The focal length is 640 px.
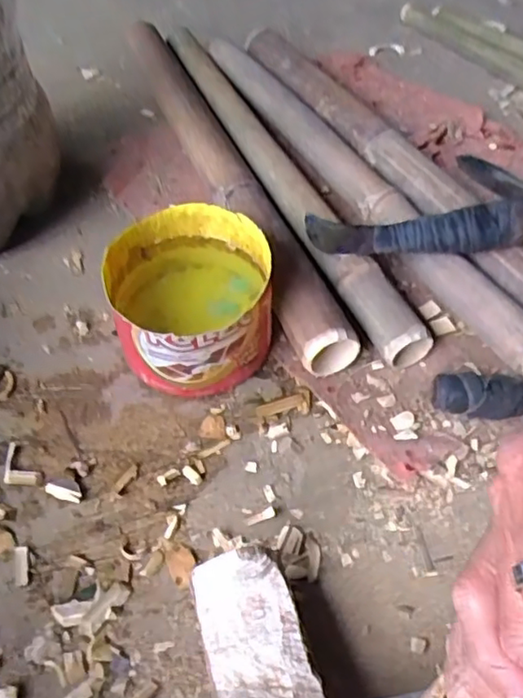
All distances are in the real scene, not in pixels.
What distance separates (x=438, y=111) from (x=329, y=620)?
65.1 cm

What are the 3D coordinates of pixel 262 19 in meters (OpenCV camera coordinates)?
(0.002, -0.584, 1.137)

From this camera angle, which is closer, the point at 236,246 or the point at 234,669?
the point at 234,669

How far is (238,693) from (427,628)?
152 millimetres

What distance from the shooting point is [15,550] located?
0.482 m

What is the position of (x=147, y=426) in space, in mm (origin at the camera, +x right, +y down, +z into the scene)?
(-101, 69, 563)

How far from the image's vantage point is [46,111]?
0.682m

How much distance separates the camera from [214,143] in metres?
0.730

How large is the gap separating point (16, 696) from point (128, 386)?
26.4cm

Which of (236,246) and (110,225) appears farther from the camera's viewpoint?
(110,225)

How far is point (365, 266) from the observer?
607mm

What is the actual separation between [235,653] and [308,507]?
143mm

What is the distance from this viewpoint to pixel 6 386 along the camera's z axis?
23.01 inches

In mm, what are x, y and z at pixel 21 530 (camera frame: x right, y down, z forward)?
(-190, 144, 496)

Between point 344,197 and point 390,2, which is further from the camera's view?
point 390,2

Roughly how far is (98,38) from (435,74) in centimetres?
58.0

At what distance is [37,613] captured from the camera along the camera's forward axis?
0.455 meters

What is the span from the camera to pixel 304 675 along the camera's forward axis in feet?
1.279

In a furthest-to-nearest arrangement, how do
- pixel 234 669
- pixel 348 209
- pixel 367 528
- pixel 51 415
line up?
pixel 348 209
pixel 51 415
pixel 367 528
pixel 234 669

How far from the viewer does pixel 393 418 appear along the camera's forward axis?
1.826 ft

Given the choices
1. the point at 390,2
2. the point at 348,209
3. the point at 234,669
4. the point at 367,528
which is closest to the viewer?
the point at 234,669

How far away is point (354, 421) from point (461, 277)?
0.174m

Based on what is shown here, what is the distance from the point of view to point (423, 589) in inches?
18.65
